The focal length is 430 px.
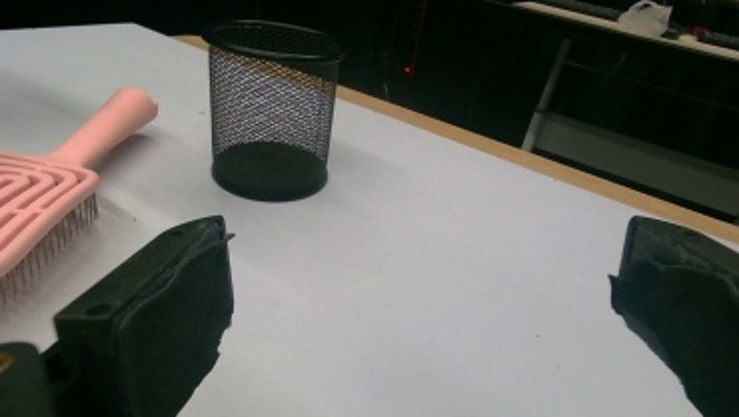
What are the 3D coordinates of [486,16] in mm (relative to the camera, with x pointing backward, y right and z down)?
(-1038, 285, -466)

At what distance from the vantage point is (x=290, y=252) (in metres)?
0.25

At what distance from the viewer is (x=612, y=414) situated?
193 millimetres

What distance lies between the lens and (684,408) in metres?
0.20

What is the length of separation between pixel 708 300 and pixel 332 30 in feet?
5.45

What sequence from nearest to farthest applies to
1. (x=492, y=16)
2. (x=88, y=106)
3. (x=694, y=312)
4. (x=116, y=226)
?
(x=694, y=312), (x=116, y=226), (x=88, y=106), (x=492, y=16)

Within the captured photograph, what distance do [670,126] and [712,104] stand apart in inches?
5.23

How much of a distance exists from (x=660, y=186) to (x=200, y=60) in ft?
5.34

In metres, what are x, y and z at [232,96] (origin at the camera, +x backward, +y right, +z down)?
(-0.261, -0.081, -0.067)

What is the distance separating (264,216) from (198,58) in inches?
13.54

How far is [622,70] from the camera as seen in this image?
4.909 feet

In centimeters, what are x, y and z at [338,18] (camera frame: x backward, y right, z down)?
(-155.1, -10.9, -68.0)

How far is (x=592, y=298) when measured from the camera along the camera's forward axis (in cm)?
26.1

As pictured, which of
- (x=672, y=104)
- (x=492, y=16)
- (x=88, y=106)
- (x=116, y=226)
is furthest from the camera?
(x=672, y=104)

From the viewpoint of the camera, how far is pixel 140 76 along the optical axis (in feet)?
1.48

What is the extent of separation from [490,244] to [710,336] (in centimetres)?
23.0

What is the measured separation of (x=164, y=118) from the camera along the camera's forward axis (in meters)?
0.38

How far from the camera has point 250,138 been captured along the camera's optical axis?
0.27 meters

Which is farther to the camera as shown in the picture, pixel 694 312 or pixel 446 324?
pixel 446 324

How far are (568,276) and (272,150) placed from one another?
0.21 m

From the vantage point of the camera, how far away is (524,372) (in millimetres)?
205

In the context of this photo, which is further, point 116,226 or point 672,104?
point 672,104
